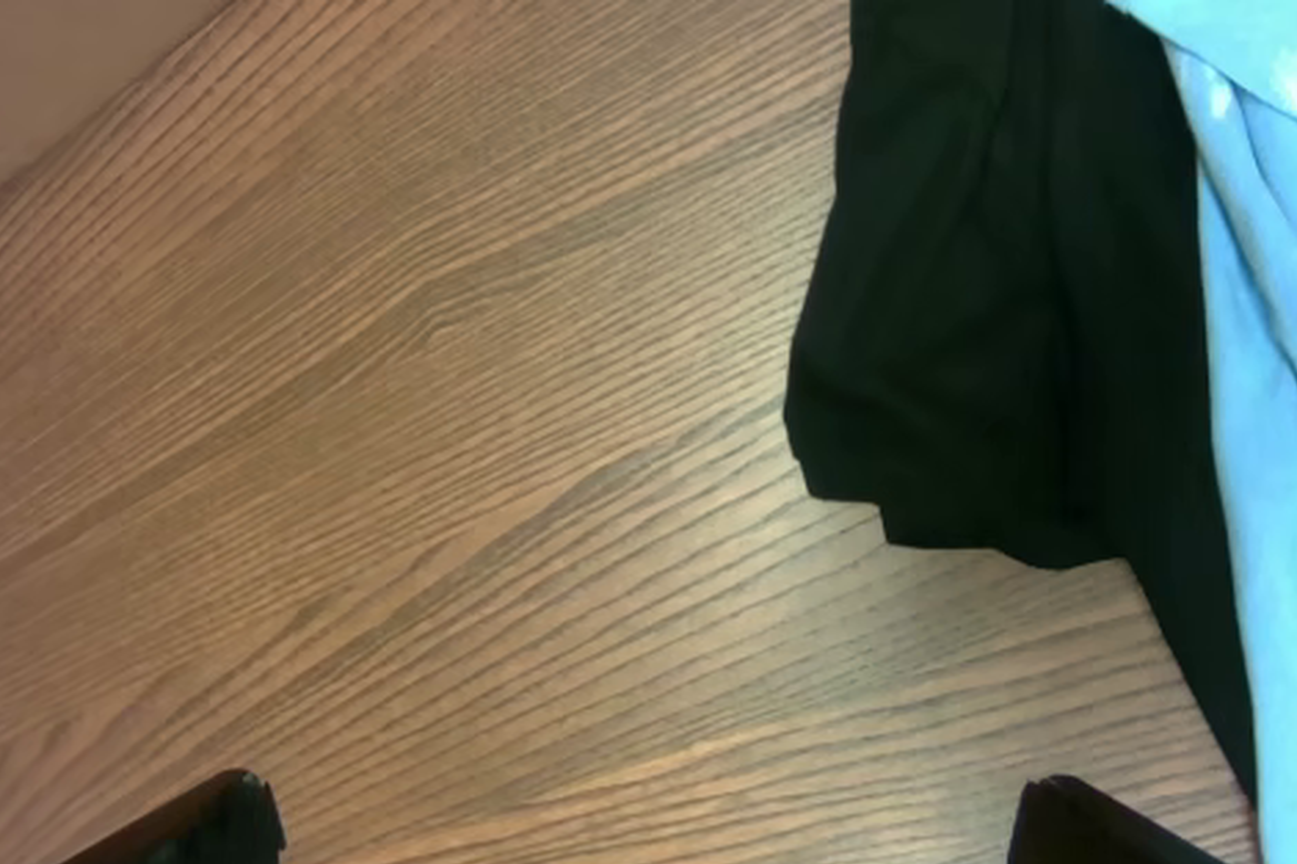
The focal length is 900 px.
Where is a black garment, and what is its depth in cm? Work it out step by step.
Position in the image: (997, 390)
Opposite edges: (787, 424), (1207, 381)
Size in pixels = sqrt((1207 - 787)^2 + (424 - 381)^2) = 422 px
True size: about 13.4 cm
Distance from the camera = focal length * true size / size in pixels = 900 * 13.4 / 422 = 28.6 cm
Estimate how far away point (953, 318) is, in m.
0.302
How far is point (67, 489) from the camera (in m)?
0.456
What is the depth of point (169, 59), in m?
0.404
